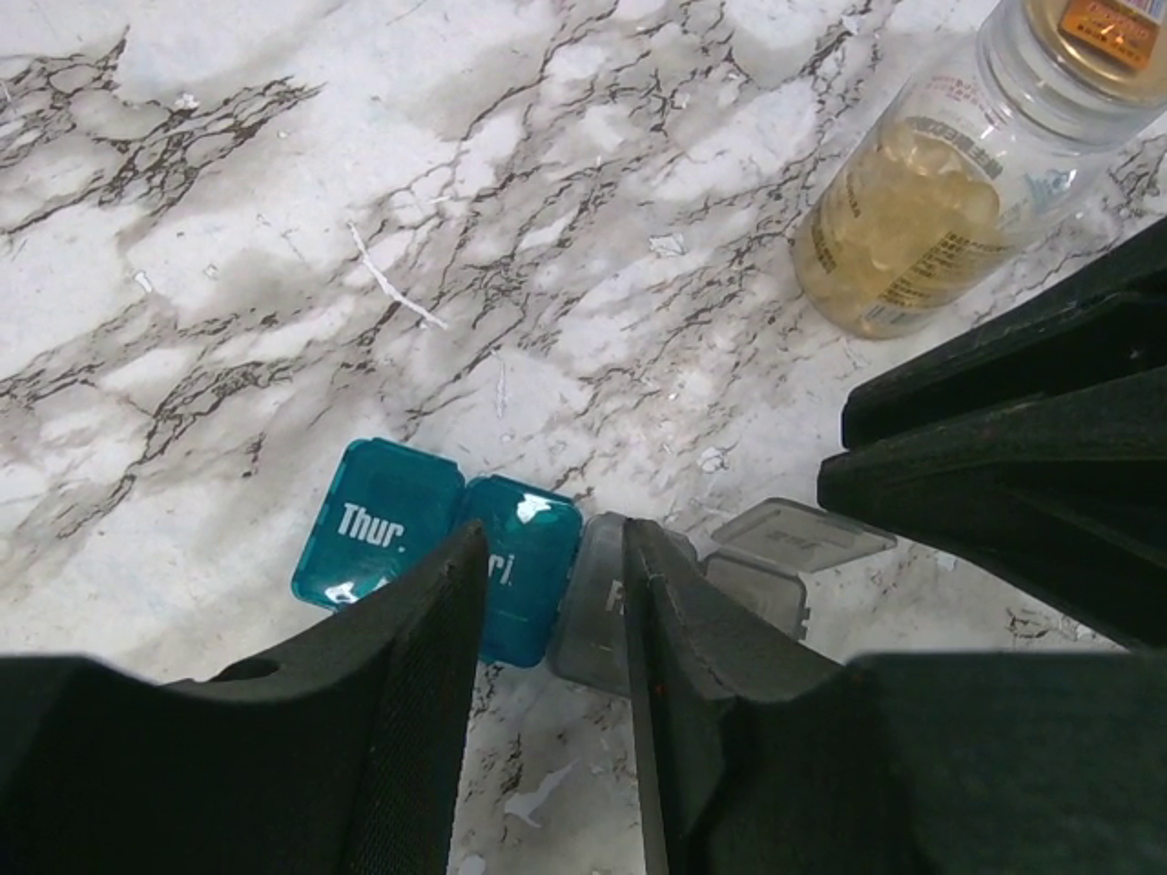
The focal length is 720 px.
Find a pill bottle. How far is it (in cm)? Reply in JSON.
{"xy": [930, 201], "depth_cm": 16.7}
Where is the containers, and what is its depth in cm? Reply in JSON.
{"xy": [374, 525], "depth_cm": 15.8}
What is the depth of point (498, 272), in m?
0.21
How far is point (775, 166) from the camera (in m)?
0.23
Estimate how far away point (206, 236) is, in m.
0.20
